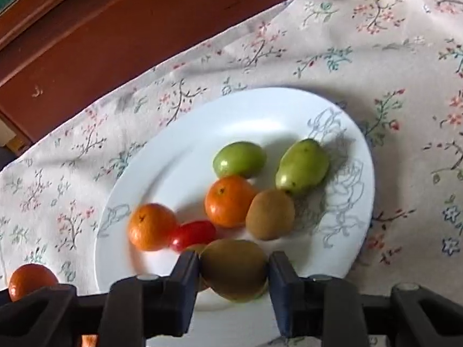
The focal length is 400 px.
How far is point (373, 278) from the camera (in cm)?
18.9
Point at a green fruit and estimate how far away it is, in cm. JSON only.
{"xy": [244, 159], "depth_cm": 25.5}
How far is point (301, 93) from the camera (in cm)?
28.3
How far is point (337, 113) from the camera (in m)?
0.256
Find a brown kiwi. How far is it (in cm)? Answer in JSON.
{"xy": [232, 264], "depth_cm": 13.4}
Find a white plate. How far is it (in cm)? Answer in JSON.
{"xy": [172, 174], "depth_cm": 30.9}
